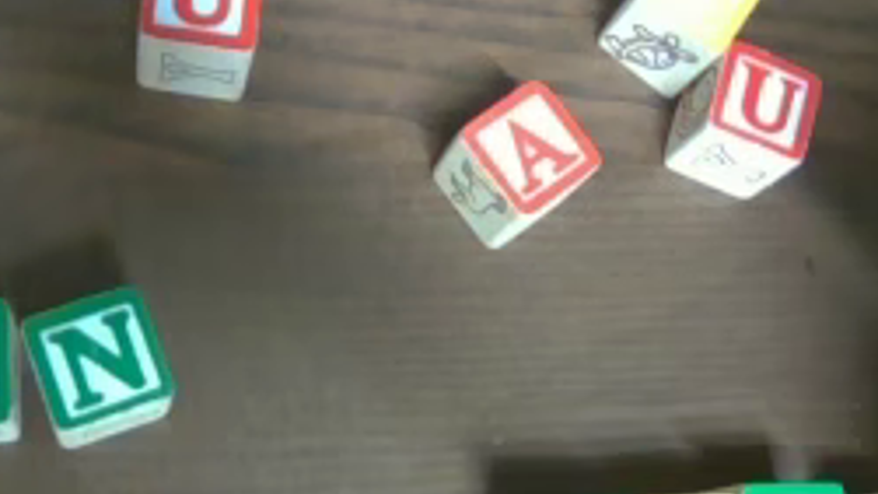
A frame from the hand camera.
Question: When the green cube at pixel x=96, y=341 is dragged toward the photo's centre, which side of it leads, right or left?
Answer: right

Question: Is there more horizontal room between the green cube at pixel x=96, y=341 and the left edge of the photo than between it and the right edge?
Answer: no

